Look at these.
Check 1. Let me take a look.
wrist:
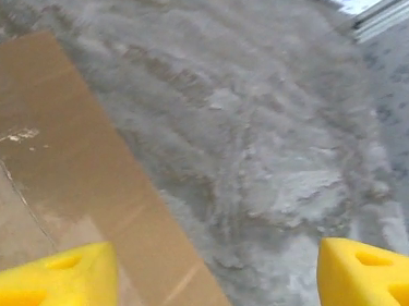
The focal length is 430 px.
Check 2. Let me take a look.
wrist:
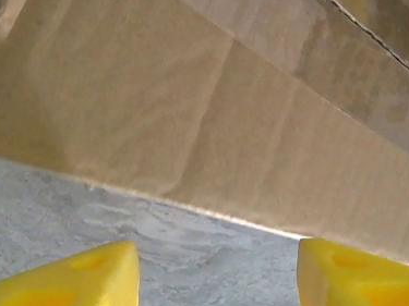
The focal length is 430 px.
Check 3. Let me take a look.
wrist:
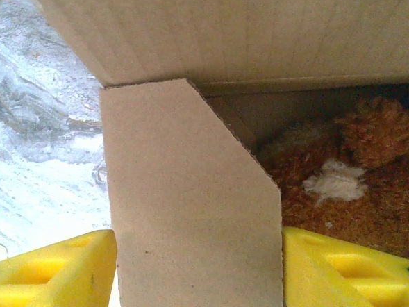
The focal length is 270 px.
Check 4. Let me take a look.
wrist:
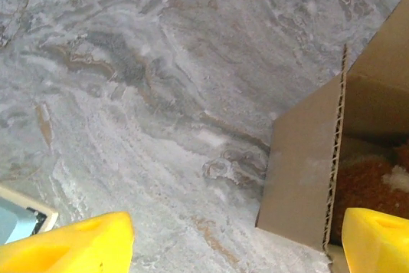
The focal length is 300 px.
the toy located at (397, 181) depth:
29cm.
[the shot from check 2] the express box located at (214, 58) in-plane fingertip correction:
Left by 0cm and up by 4cm.
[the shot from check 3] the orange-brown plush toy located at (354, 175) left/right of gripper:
Right.
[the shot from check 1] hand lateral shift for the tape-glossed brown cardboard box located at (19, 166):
Left by 9cm.
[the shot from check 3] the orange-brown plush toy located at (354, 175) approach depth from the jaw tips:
7cm.
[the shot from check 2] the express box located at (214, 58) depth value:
10cm.
